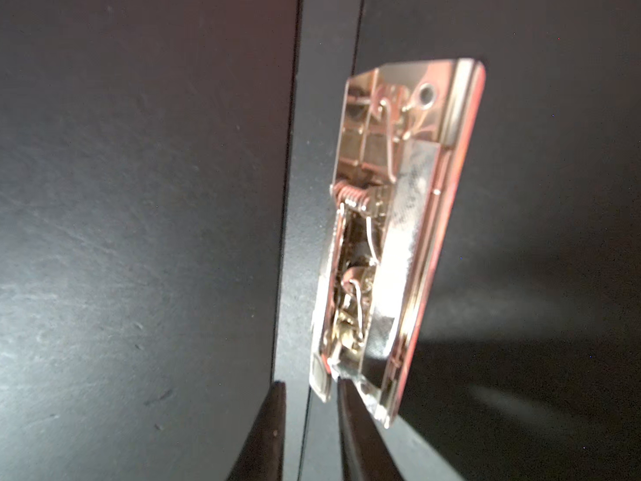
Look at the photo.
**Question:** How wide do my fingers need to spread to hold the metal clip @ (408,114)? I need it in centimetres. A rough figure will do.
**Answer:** The metal clip @ (408,114): about 3 cm.

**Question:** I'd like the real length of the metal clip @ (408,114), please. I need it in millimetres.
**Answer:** I make the metal clip @ (408,114) about 95 mm.

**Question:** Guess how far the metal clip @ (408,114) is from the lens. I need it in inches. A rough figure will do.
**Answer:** I'd estimate 3 in.

